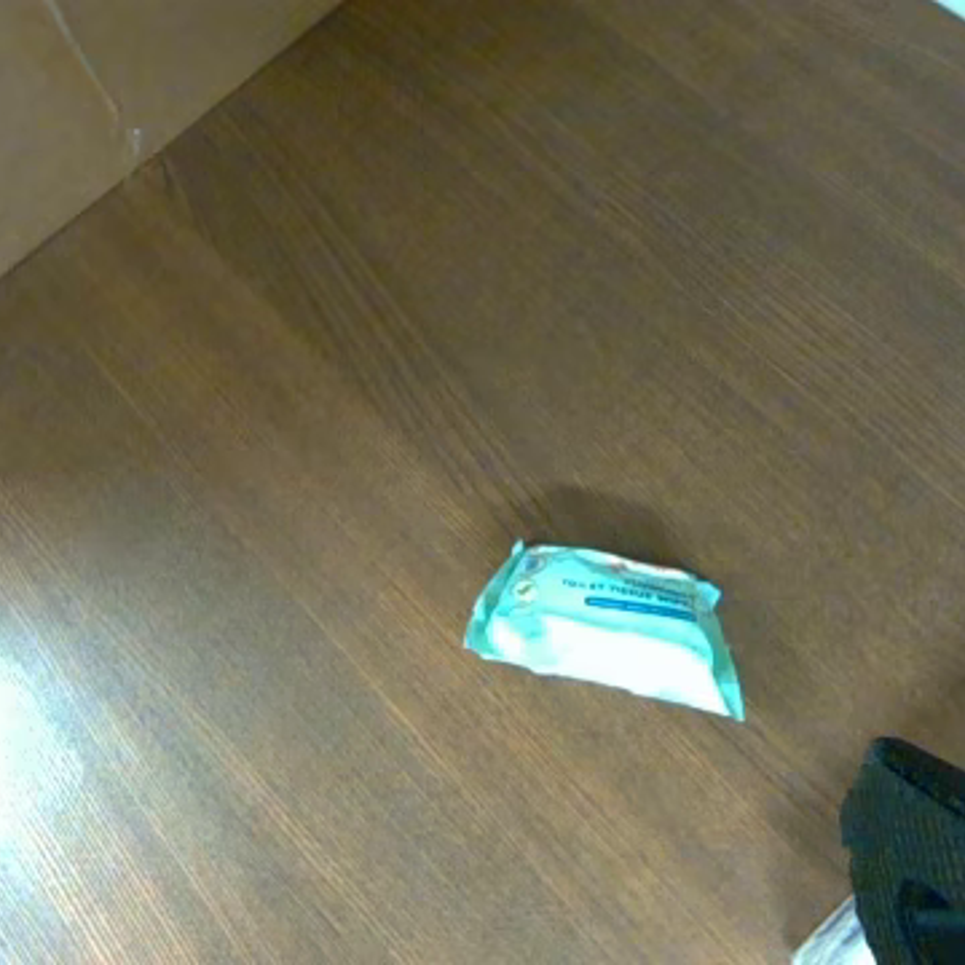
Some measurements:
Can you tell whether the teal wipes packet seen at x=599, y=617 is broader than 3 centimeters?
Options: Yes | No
Yes
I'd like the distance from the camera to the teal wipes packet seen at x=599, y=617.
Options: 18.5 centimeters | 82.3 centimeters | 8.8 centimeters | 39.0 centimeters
39.0 centimeters
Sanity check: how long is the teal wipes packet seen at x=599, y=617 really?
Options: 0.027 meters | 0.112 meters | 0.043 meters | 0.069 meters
0.112 meters
